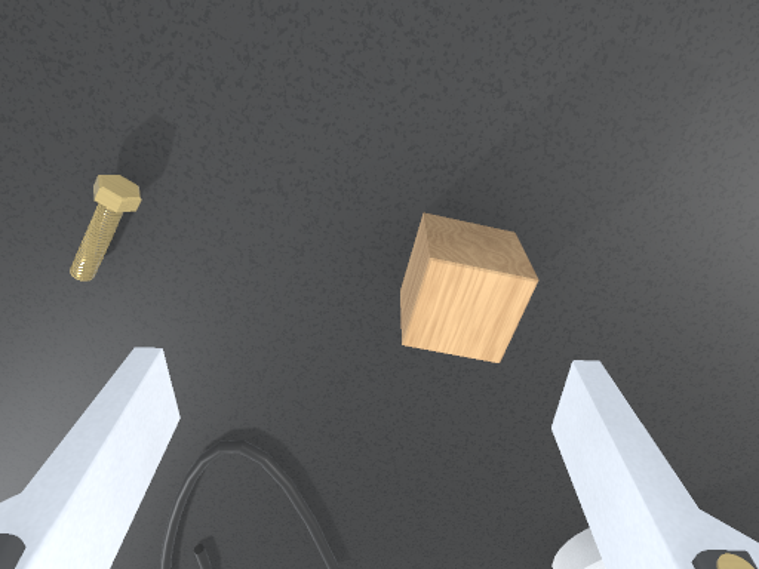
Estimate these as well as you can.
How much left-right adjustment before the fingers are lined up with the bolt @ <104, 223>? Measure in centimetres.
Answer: 8.8 centimetres to the left.
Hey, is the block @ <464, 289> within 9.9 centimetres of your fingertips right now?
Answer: Yep.
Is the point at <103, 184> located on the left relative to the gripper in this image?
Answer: Yep.
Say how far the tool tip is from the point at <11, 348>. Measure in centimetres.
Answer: 17.9 centimetres.
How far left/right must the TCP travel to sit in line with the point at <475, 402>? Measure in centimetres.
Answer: 4.4 centimetres to the right.
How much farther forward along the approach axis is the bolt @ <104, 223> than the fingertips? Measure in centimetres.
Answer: 6.9 centimetres.
